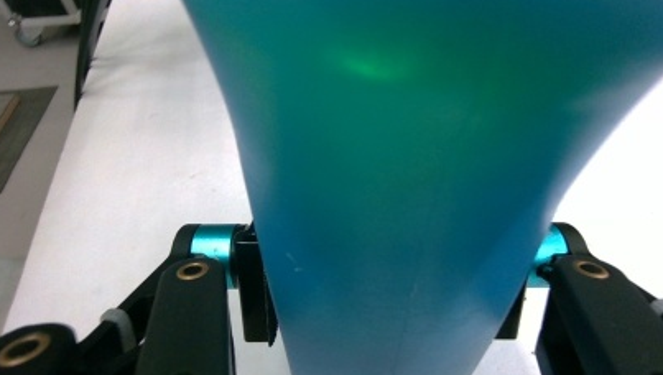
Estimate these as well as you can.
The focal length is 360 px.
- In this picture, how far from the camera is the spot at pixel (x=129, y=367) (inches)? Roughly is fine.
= 2
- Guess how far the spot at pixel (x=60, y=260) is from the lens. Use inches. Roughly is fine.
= 8
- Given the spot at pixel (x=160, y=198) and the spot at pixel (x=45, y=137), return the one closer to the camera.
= spot at pixel (x=160, y=198)
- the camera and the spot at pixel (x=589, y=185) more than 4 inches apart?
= Yes.
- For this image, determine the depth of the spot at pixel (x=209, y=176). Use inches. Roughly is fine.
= 9
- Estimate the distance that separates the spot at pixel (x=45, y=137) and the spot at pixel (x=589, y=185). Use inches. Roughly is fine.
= 58
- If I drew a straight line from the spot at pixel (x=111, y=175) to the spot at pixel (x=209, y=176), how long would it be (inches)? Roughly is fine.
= 3
